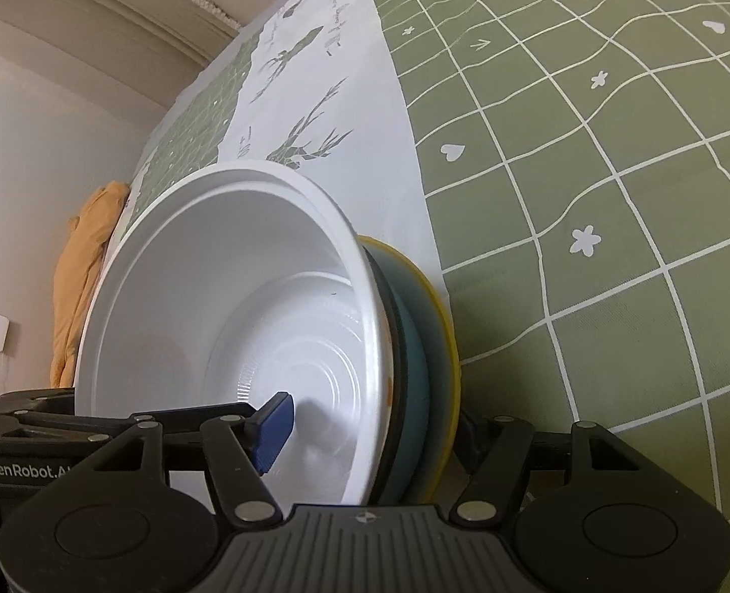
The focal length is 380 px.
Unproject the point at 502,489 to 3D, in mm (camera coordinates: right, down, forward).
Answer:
(25, 35, 59)

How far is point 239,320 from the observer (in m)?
0.160

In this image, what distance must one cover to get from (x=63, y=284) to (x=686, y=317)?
1.487 metres

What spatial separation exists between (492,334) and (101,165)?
5.994ft

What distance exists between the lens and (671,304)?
10.2cm

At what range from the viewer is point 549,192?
0.507ft

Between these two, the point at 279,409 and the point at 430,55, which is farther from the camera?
the point at 430,55

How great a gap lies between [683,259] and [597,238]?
0.039 metres

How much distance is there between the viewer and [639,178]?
12.3 cm

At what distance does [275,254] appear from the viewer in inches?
5.55

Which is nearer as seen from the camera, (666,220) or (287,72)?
(666,220)

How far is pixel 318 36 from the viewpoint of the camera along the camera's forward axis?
1.461 ft

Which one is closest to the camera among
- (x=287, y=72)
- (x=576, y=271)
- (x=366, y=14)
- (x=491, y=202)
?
(x=576, y=271)

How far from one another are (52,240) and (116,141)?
59.1 cm

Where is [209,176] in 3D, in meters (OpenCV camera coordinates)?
(-0.053, -0.041, 0.116)

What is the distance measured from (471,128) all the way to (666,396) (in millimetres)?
174

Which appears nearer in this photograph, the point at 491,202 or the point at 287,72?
the point at 491,202

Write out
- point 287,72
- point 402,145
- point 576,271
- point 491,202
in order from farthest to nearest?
point 287,72 → point 402,145 → point 491,202 → point 576,271

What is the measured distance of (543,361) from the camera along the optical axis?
132 mm

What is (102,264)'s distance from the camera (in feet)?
3.404

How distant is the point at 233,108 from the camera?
1.833 feet

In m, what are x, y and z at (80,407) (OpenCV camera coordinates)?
(-0.131, 0.049, 0.131)

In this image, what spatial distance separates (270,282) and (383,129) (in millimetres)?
164
